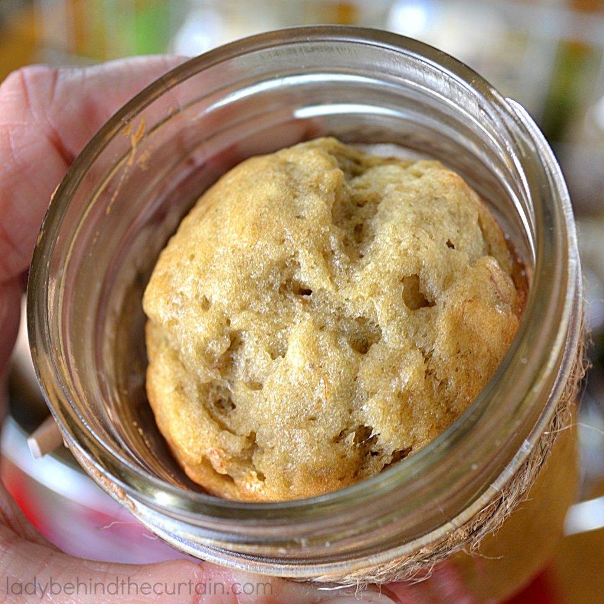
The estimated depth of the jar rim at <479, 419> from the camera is 4.6 in.
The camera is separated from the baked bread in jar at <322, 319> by 5.3 in.
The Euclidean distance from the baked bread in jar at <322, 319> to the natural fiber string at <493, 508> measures 1.4 in.
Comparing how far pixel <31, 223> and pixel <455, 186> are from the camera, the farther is pixel <31, 223>.
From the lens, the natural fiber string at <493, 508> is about 5.3 in away.
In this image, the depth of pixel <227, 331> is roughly 5.5 in.
